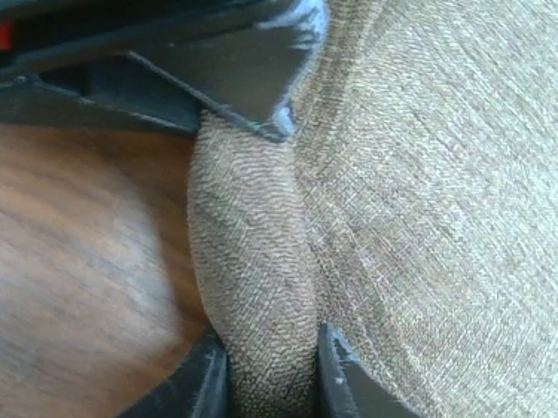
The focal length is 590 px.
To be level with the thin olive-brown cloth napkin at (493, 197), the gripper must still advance 5 centimeters.
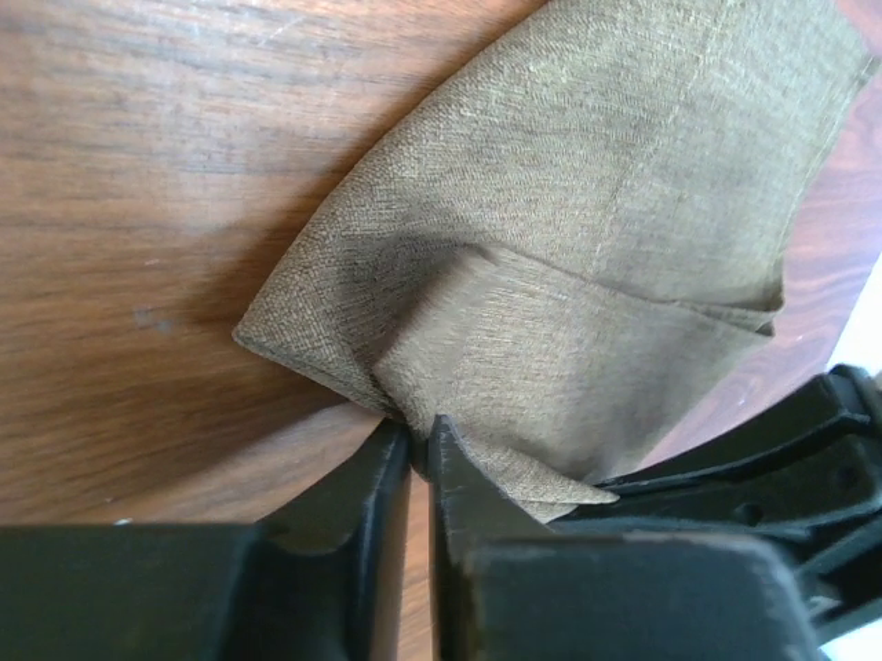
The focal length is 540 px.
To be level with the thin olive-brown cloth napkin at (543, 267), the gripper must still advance 6 centimeters.
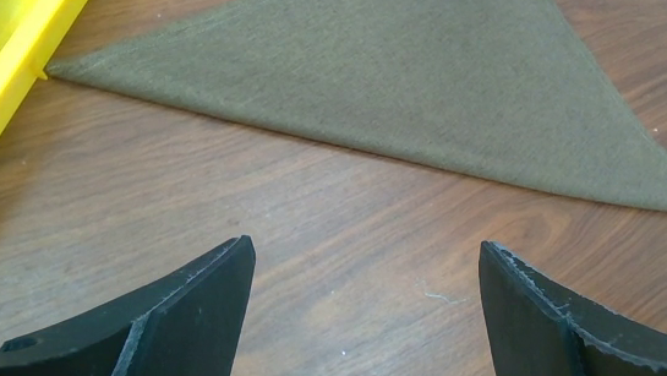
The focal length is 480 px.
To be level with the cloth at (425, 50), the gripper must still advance 32 centimeters.
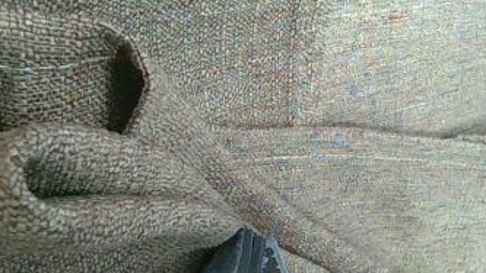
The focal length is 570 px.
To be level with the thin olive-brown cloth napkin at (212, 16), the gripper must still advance 3 centimeters.
